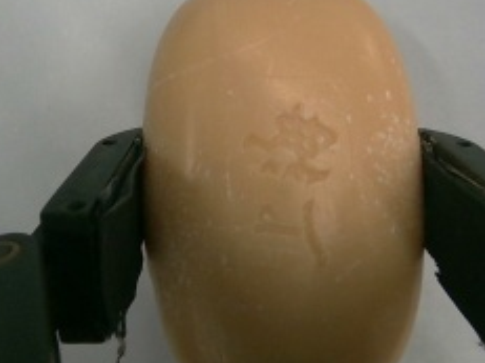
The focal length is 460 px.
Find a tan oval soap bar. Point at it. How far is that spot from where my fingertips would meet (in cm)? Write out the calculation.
Where the fingertips would meet: pixel (278, 162), depth ≈ 11.2 cm
Tan oval soap bar: pixel (284, 206), depth ≈ 7.1 cm
Forward = object depth - fingertip depth = 7.1 - 11.2 = -4.1 cm
Right of the fingertips ≈ -0.2 cm
Down from the fingertips ≈ 0.4 cm
Straight-line distance = √(forward² + right² + down²) = √((-4.1)² + (-0.2)² + 0.4²) = 4.1 cm
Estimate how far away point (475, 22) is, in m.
0.14
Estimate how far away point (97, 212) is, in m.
0.07
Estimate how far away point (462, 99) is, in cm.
13.9
